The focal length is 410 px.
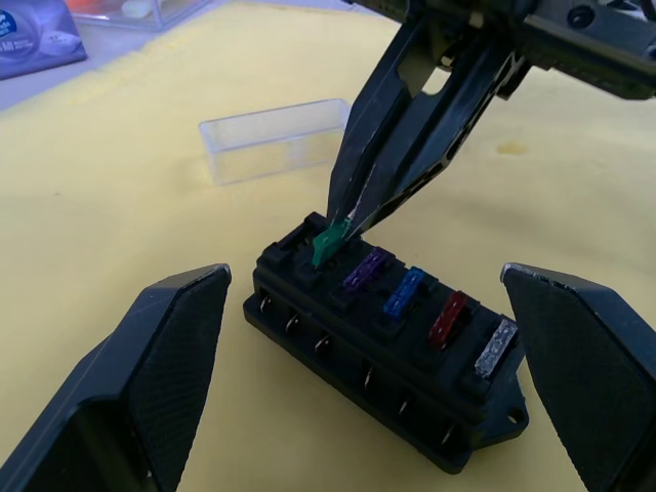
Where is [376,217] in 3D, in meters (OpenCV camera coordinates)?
(0.017, -0.008, 0.135)

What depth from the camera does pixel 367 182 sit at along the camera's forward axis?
129 mm

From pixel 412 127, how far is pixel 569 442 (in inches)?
3.49

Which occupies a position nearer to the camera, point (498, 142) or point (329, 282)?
point (329, 282)

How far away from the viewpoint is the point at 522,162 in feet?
0.787

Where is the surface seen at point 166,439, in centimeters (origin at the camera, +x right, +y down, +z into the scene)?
(-2.7, 3.3, 6.7)

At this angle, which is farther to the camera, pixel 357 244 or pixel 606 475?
pixel 357 244

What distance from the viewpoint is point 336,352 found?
14.1cm

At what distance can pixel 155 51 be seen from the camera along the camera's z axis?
1.255 feet

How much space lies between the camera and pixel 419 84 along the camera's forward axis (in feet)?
0.455

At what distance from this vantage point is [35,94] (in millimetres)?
337

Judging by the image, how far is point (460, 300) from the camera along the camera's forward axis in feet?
0.415

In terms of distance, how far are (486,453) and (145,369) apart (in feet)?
0.364

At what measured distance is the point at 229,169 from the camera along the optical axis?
9.00 inches

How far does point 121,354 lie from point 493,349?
0.098m

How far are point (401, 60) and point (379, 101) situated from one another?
1.5 centimetres

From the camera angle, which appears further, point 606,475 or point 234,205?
point 234,205
